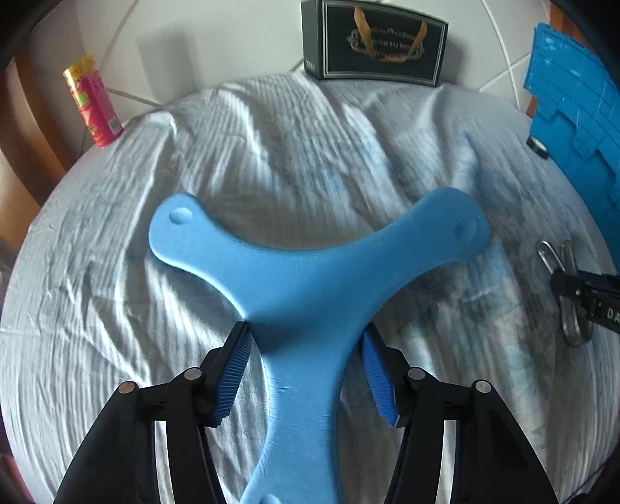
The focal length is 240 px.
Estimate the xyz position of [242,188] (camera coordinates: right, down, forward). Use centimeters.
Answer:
(-5.3, -6.3, 18.8)

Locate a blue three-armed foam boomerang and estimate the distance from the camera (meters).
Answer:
(310,271), 0.121 meters

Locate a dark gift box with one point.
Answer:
(374, 50)

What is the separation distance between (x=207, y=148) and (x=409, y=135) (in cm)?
23.1

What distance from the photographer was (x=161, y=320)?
0.132 metres

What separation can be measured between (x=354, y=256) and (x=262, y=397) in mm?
88

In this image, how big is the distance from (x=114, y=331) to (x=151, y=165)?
7.88 inches

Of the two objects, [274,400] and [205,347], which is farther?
[205,347]

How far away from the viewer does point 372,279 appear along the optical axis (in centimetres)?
11.7

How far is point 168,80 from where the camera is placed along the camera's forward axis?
0.337m

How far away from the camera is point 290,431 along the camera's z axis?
0.092 metres

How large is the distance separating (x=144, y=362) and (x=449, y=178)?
29.0cm

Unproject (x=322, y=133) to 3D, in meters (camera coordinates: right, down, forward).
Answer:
(0.018, -0.140, 0.229)

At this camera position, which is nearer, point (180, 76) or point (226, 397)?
point (226, 397)

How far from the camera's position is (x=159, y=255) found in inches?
5.66

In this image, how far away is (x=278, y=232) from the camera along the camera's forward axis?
16.2 cm

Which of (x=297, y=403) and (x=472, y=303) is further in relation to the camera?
(x=472, y=303)

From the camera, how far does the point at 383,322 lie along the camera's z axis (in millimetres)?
128

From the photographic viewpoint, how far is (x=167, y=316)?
0.133 m
